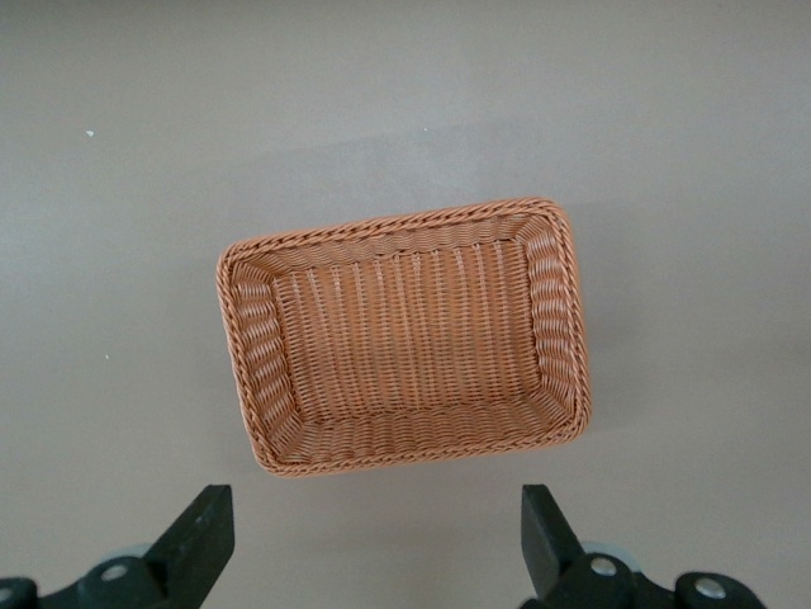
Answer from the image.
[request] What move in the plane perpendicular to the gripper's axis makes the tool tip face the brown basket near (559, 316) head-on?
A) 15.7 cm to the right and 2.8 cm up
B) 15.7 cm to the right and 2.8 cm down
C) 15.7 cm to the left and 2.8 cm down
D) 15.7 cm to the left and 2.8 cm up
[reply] A
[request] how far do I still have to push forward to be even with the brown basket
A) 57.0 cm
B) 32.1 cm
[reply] B
